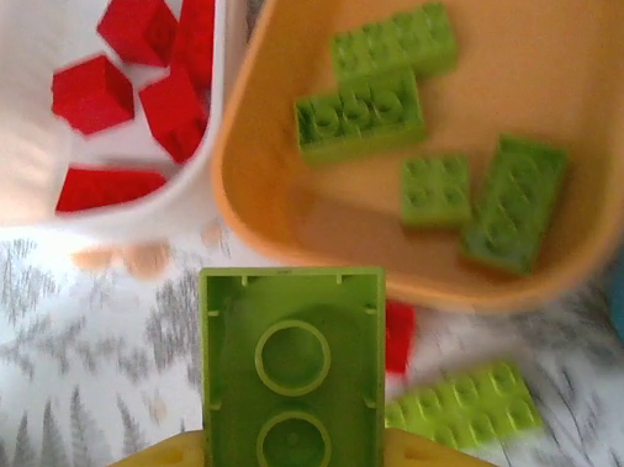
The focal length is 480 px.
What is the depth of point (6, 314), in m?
0.307
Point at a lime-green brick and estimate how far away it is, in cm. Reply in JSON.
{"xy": [434, 182], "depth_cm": 22.9}
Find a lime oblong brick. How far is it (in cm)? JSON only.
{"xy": [506, 232], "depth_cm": 22.1}
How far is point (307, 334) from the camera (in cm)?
8.5
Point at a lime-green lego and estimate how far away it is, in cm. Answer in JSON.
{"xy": [291, 335], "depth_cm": 8.6}
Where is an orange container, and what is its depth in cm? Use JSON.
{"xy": [560, 58], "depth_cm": 24.6}
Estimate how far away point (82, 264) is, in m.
0.302
